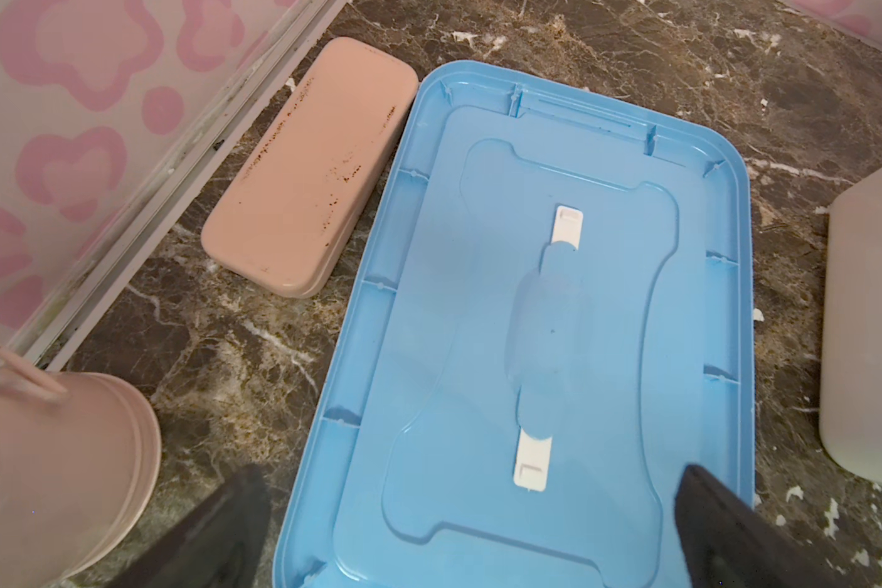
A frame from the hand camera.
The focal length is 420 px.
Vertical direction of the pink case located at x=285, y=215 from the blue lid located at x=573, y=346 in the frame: up
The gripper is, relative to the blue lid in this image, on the left.
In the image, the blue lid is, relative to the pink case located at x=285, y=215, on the right.
